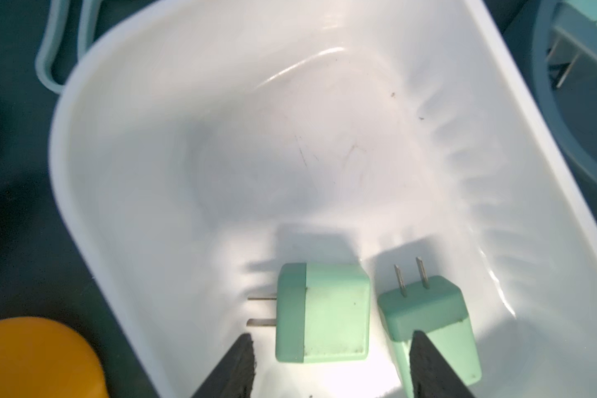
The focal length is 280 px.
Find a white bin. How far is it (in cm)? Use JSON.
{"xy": [305, 113], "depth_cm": 15.6}
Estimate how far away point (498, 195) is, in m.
0.125
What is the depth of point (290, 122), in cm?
15.5
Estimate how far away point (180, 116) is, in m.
0.127
